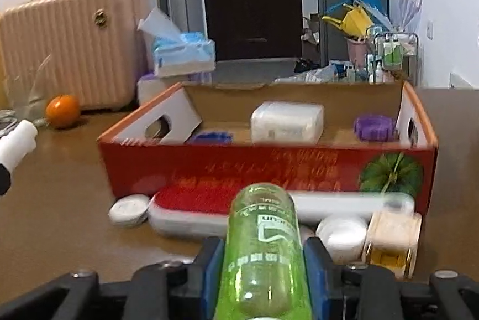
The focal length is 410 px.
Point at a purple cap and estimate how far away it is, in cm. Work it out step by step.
Position in the image: (371, 128)
Edges: (353, 128), (394, 128)
Apparent span = 394 - 353 = 41 px
True span ≈ 5.3 cm
Depth = focal length * true span / apparent span = 410 * 5.3 / 41 = 53.0 cm
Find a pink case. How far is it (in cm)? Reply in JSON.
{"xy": [83, 23], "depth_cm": 65.3}
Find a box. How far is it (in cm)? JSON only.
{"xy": [147, 155], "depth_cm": 38.0}
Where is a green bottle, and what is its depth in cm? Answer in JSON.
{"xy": [263, 308], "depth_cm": 10.9}
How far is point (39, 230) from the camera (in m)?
0.364
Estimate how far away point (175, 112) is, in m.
0.545
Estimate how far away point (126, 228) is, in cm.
36.6
